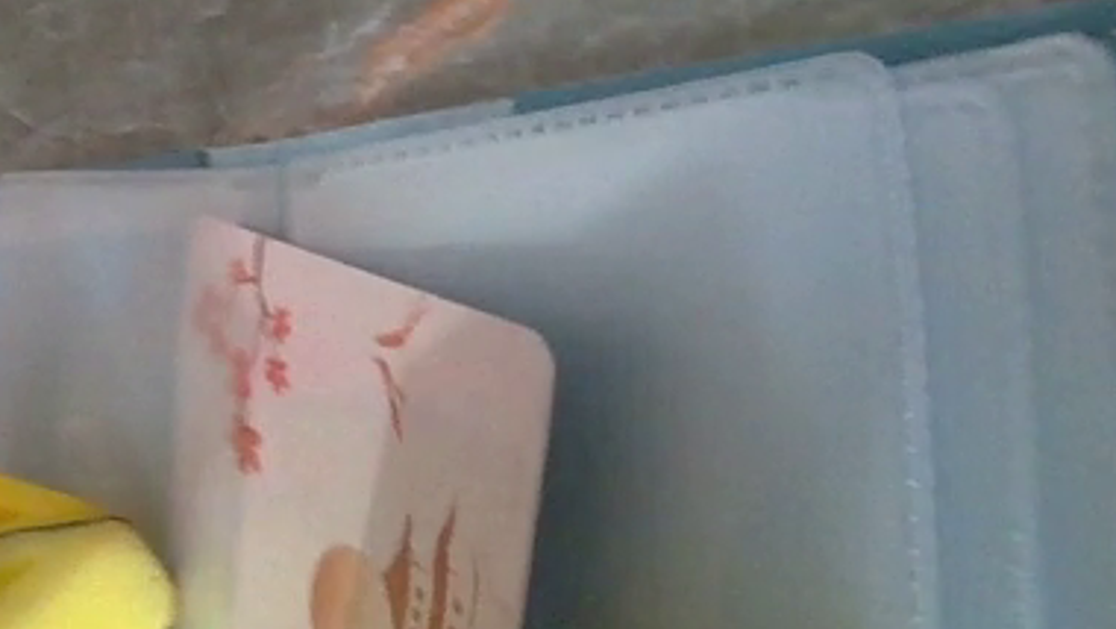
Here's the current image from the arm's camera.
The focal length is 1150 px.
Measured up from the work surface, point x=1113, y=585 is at 0 millimetres.
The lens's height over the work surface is 81 millimetres.
